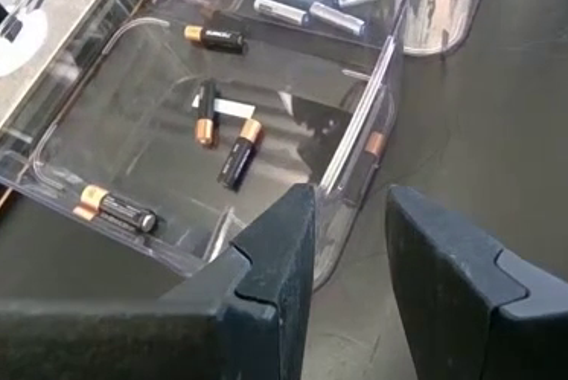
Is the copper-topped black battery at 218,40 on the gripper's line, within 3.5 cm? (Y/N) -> N
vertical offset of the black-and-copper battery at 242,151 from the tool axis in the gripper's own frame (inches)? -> down by 2.5 in
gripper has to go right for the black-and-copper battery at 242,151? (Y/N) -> N
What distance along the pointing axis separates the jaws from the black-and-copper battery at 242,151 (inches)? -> 7.2 in
